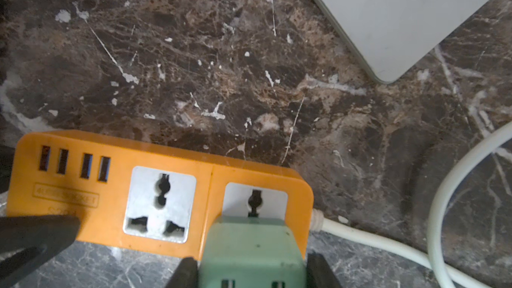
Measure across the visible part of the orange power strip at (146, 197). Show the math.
True span ≈ 15.7 cm
Edge pixels: (12, 173), (309, 226)
Apparent span = √((309 - 12)² + (226 - 173)²) = 302 px
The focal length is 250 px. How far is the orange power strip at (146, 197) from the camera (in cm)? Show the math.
Depth = focal length · true span / apparent span = 250 · 15.7 / 302 = 13.0 cm
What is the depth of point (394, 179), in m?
0.171
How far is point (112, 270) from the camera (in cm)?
16.3
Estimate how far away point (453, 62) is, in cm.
17.3
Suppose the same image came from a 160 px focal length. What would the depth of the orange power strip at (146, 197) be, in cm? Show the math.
Depth = focal length · true span / apparent span = 160 · 15.7 / 302 = 8.3 cm
